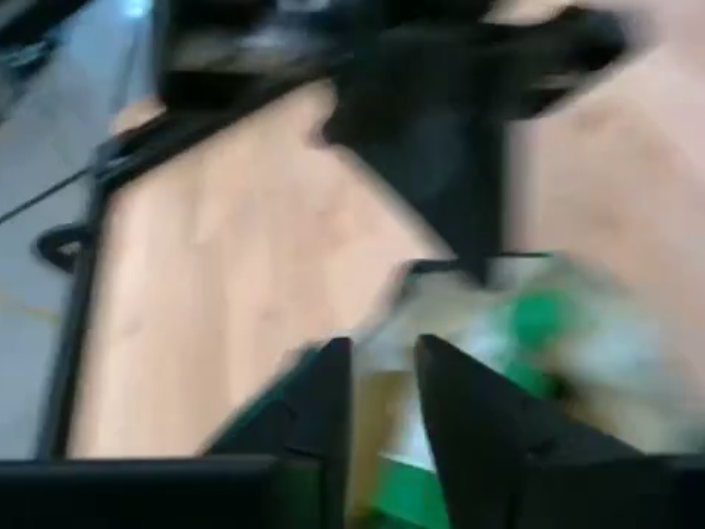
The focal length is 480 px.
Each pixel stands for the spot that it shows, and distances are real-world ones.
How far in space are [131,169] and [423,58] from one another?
0.506 meters

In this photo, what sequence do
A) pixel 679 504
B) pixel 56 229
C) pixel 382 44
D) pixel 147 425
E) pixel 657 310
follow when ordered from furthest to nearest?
1. pixel 56 229
2. pixel 147 425
3. pixel 657 310
4. pixel 382 44
5. pixel 679 504

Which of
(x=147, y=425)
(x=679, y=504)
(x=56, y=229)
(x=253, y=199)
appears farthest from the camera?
(x=56, y=229)

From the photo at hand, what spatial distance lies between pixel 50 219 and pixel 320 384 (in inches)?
115.81

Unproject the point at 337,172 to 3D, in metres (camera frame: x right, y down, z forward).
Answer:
(-0.014, -0.081, 0.424)

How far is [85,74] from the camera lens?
3428mm

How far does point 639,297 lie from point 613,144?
0.114 metres

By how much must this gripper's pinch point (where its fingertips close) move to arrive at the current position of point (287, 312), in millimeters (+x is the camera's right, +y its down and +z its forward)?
(-57, 17, 256)

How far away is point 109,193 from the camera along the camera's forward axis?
0.570 m

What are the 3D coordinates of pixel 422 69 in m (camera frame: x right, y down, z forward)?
(0.021, -0.060, 0.148)

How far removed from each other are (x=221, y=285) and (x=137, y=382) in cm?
10.7

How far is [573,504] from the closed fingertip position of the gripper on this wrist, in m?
0.063

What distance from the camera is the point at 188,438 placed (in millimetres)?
342

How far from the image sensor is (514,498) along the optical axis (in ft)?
0.203

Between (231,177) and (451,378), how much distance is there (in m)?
0.442

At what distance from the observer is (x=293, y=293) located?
14.73 inches

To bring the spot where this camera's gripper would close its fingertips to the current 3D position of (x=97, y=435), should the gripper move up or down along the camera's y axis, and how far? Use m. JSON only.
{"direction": "down", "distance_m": 0.121}

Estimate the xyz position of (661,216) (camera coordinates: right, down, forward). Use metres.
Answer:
(0.182, -0.028, 0.286)

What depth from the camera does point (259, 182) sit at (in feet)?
1.523

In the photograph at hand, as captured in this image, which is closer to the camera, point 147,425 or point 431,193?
point 431,193

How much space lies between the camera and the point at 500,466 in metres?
0.066

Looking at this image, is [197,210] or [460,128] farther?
[197,210]

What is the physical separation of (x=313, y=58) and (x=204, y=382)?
0.918 ft

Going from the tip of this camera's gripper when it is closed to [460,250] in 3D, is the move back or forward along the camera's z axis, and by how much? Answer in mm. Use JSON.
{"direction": "forward", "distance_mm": 46}

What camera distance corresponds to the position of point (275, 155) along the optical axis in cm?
47.5

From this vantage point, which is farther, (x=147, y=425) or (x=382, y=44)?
(x=147, y=425)

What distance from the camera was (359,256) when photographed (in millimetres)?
365
